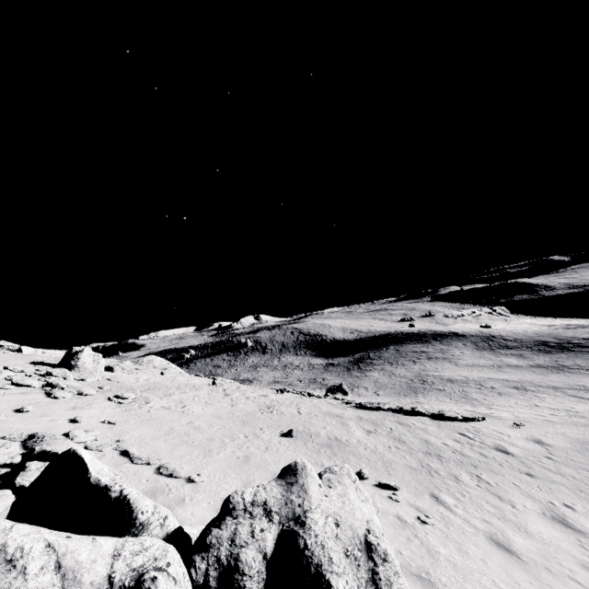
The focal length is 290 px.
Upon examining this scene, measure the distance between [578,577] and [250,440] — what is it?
11.2 m

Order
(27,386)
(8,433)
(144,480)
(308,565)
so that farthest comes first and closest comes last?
(27,386) → (8,433) → (144,480) → (308,565)

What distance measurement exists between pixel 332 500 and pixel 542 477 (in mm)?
12560

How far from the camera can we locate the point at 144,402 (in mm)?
18281

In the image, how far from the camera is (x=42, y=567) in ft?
9.75

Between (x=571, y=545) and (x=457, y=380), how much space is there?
38208mm

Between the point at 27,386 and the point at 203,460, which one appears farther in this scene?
the point at 27,386

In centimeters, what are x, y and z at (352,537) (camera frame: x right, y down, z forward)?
(92, 388, 471)

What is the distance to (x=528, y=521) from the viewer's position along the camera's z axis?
941 centimetres

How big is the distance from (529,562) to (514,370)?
170ft

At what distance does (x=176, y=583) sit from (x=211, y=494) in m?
5.75

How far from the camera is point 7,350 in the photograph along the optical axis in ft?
107

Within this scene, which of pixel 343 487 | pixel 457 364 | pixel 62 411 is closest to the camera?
pixel 343 487

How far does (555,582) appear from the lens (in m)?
6.94

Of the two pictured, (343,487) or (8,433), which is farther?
(8,433)

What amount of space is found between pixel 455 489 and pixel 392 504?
327 centimetres

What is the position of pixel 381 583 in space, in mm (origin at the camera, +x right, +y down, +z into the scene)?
(1282, 4252, 4340)

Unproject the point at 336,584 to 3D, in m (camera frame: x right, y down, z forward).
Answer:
(0.57, 3.94, 3.99)

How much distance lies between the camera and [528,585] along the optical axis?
6715 mm

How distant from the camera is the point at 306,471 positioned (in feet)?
17.7

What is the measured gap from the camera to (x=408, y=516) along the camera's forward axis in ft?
29.3

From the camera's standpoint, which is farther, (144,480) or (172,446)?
(172,446)

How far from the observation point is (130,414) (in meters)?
15.3
